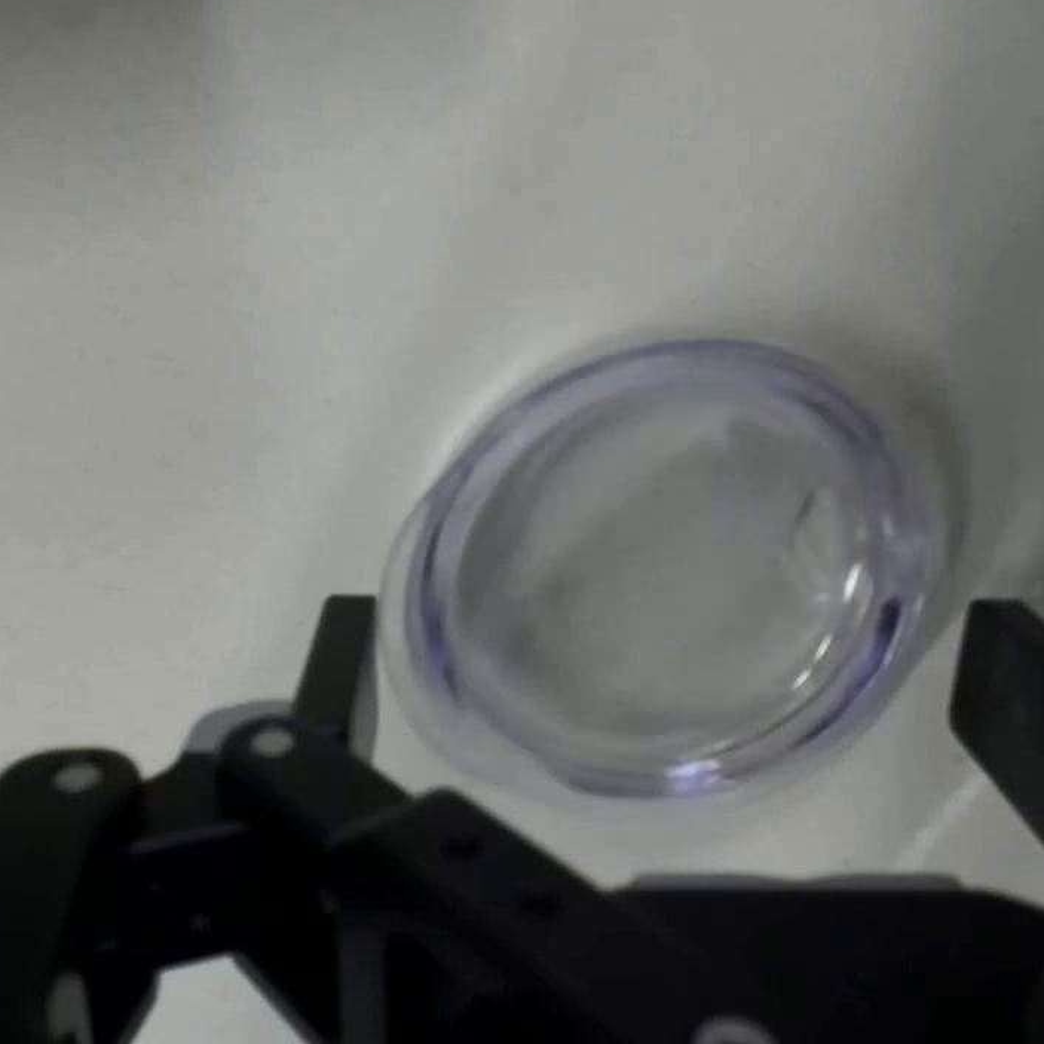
### Before I do anything, I need to know how wide the lid at pixel [658, 569] is. (in centimetres)
8.9 centimeters.

### What's the range from the camera to the lid at pixel [658, 569]? (in centimetres)
17.5 centimeters.

